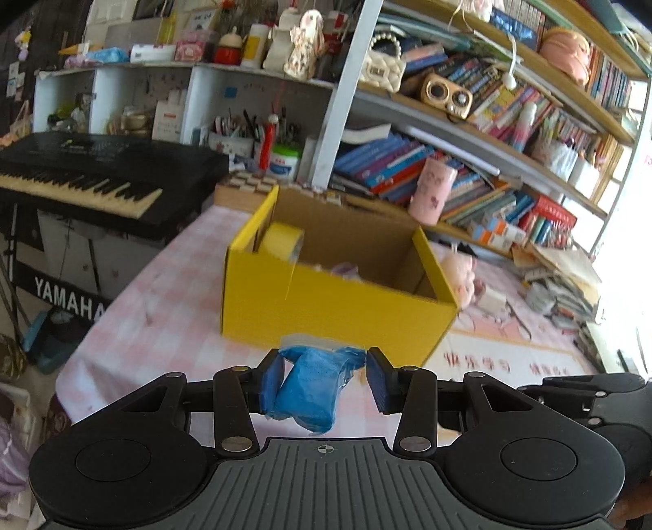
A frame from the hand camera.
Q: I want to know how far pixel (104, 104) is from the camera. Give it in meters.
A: 0.680
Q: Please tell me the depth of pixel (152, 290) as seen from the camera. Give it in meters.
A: 0.344
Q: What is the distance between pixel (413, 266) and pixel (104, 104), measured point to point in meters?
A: 1.065
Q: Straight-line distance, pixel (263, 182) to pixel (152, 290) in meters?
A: 0.381
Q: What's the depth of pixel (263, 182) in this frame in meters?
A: 0.638
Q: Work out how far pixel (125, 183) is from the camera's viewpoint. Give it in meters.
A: 0.532
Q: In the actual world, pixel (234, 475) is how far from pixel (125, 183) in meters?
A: 0.689
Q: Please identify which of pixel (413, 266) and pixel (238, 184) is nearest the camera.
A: pixel (413, 266)
